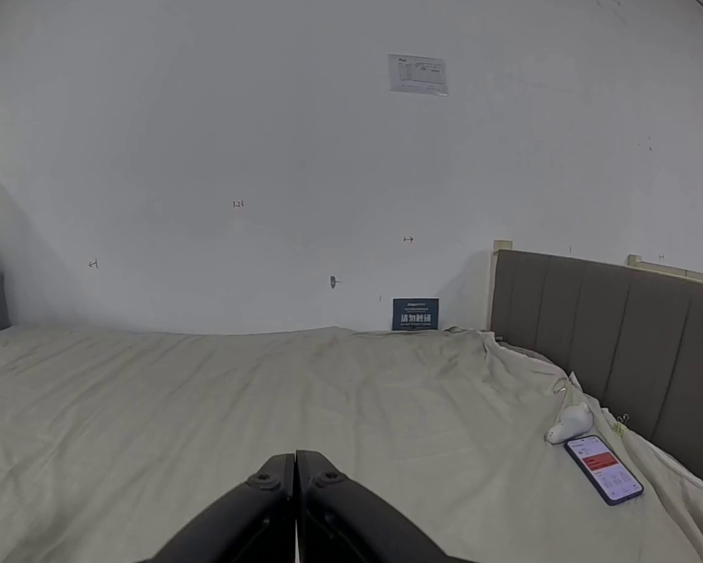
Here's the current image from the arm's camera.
Query: Checking: how far is the surface at (75,294) from my camera right now? Round it.
Result: 1.13 meters.
Query: Give me the depth of the surface at (452,146). Round it.
Result: 1.20 meters.
Query: What is the distance between the camera and the surface at (229,331)? Round it.
Result: 1.21 meters.
Query: farther from camera: the surface at (429,296) or the surface at (66,385)?
Result: The surface at (429,296).
Query: What distance is there between the surface at (452,146) and the surface at (198,57)? Round it.
Result: 1.02 meters.
Query: Estimate depth: the surface at (367,17). Round it.
Result: 1.10 meters.
Query: depth from camera for the surface at (198,57)
Round it.
Result: 1.06 meters.
